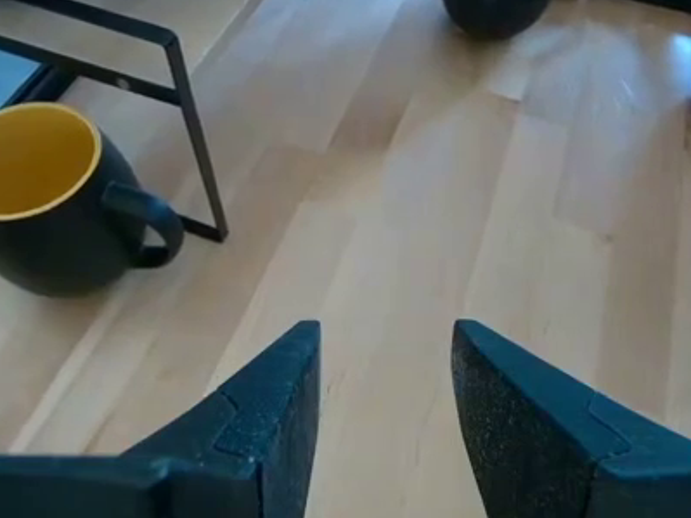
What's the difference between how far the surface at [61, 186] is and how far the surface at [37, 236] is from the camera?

6.2 cm

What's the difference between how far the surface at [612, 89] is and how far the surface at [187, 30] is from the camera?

20.6 cm

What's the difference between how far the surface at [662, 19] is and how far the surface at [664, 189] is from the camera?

11.0 cm

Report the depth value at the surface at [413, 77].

51.0 cm

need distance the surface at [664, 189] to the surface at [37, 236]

45.8 cm

